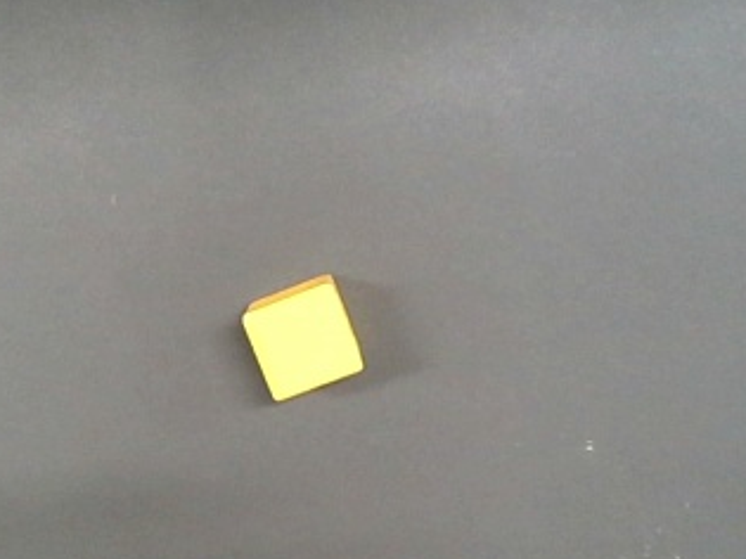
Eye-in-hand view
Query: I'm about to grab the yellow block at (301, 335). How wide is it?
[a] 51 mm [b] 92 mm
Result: a
